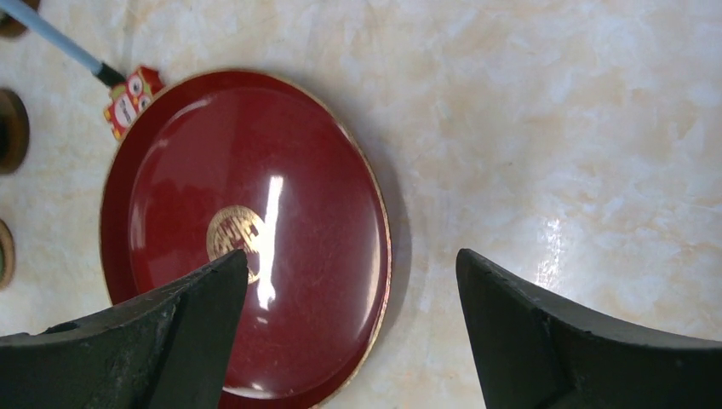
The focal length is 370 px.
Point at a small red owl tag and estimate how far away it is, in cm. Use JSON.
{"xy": [131, 94], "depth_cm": 35.1}
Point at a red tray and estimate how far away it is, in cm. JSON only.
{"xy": [242, 174], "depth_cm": 32.8}
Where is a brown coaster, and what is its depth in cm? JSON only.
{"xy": [19, 131], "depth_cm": 42.8}
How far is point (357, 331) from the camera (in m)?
0.295
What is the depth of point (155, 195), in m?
0.367
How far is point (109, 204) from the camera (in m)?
0.368
